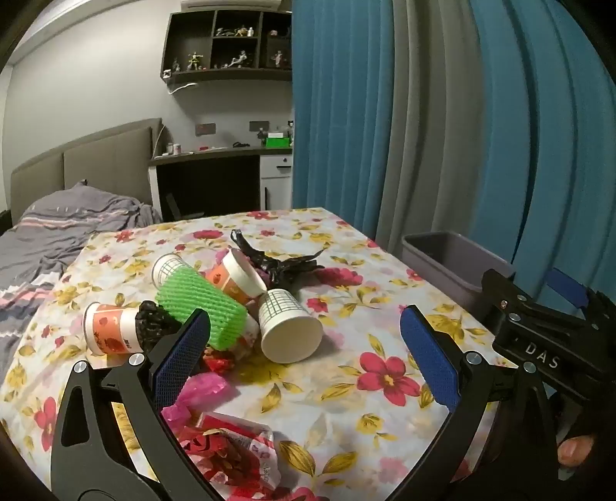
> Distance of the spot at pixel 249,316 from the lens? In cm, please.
26.2
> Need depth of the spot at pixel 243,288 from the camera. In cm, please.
26.7
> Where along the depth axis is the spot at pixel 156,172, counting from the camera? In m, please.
1.182
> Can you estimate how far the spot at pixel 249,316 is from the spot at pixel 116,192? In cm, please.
169.1
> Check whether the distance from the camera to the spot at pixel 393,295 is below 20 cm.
Nope.
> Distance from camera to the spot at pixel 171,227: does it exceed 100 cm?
Nope.
